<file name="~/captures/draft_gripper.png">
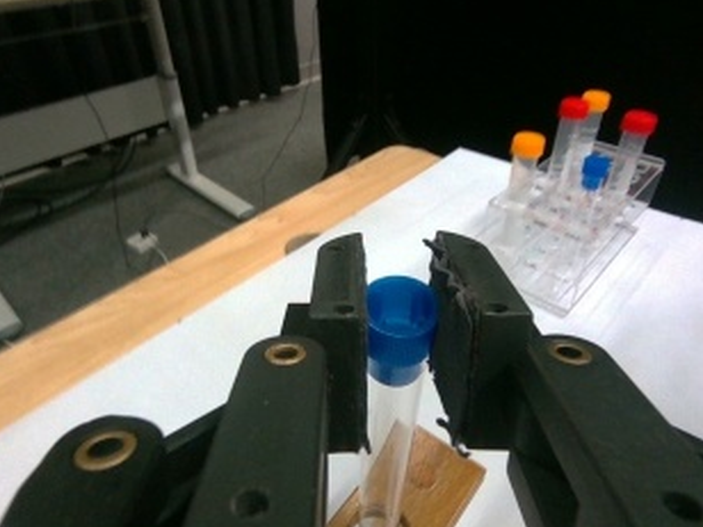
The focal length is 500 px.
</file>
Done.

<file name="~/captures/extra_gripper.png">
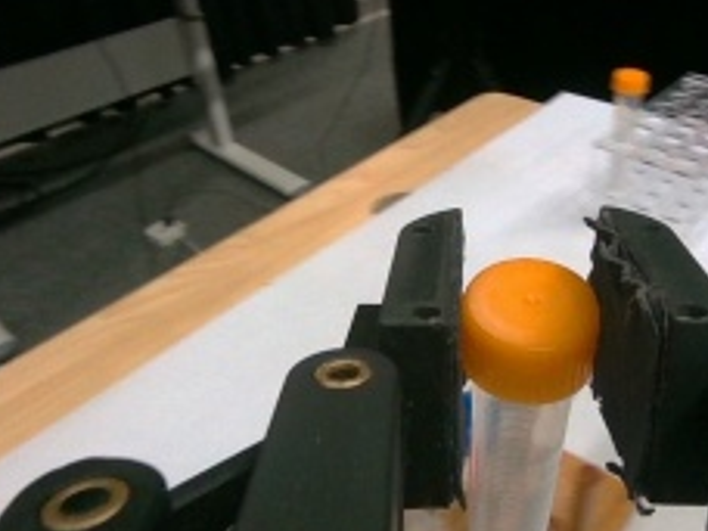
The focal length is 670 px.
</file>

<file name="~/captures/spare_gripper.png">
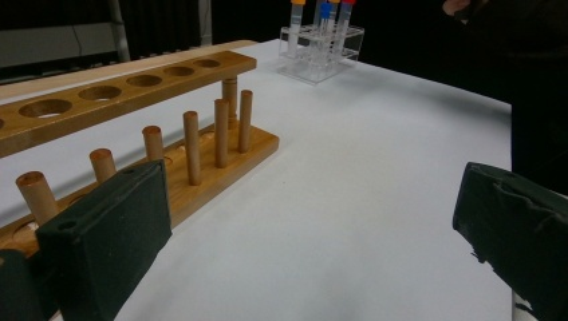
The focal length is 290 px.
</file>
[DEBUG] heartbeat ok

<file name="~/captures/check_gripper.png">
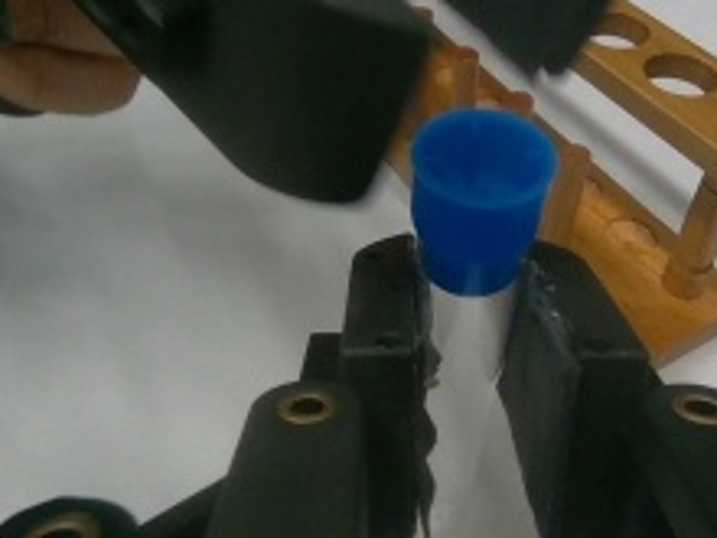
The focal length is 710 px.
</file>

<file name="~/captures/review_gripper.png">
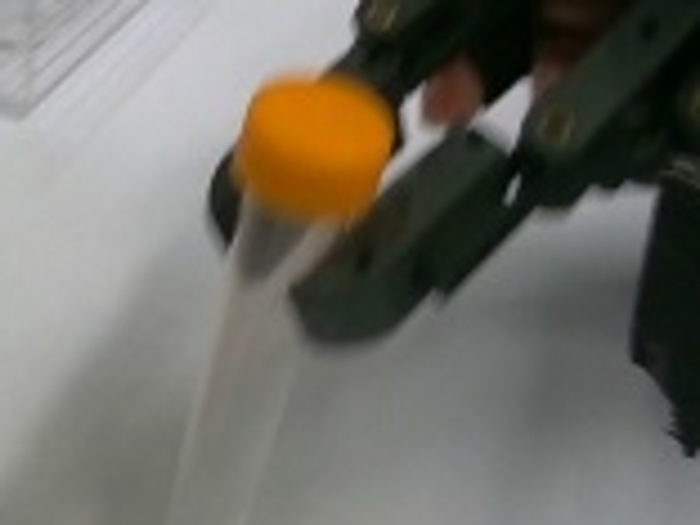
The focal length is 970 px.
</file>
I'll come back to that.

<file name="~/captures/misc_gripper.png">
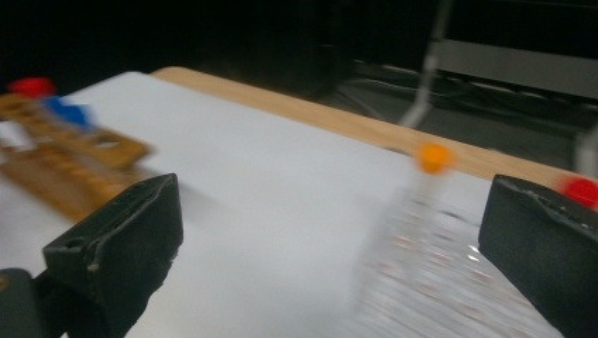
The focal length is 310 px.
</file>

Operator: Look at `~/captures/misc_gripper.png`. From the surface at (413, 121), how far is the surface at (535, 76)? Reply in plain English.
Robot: About 53.9 cm, straight-line.
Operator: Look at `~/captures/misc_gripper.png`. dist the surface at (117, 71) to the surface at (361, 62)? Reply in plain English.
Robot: The distance is about 157.7 cm.
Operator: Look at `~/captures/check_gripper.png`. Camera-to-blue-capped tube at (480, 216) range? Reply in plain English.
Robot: That's 7.2 cm.
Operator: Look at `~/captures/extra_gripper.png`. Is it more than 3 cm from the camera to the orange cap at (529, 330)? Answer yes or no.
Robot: Yes
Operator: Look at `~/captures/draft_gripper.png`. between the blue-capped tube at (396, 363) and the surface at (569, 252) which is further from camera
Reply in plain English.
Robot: The surface at (569, 252) is more distant.
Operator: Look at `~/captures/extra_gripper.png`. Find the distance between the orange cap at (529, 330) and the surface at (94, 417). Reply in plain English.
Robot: Approximately 37.7 cm.
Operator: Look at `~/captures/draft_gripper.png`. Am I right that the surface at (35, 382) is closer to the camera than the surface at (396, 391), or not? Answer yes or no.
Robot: No
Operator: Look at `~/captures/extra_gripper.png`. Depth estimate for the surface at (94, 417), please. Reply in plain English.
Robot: 41.3 cm.
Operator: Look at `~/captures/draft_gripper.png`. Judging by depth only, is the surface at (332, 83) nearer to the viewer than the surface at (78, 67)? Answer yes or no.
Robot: Yes
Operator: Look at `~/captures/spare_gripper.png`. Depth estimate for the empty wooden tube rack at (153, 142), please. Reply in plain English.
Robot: Looks like 16.8 cm.
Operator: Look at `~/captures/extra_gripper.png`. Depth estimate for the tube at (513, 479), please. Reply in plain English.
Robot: Its depth is about 10.3 cm.
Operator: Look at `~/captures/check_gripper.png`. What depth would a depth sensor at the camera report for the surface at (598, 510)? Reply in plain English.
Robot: 8.0 cm or so.
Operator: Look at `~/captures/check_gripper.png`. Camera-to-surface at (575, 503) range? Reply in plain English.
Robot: It's roughly 8.0 cm from the lens.
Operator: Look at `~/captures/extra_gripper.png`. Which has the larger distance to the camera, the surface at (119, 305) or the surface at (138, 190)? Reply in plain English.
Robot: The surface at (138, 190) is deeper.
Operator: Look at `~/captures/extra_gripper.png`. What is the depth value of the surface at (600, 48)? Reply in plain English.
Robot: I'd say 117.7 cm.
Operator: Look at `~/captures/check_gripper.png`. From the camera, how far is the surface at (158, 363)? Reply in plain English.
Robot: Its depth is about 25.2 cm.
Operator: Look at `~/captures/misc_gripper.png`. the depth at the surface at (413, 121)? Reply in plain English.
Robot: Roughly 158.3 cm from the viewpoint.
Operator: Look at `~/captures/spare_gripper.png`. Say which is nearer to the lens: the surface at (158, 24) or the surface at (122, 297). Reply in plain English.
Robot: The surface at (122, 297) is the nearer one.
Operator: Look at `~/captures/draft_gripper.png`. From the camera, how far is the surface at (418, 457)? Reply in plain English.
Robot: The surface at (418, 457) sits about 19.4 cm away.
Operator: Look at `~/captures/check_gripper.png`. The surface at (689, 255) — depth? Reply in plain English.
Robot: Around 22.9 cm.
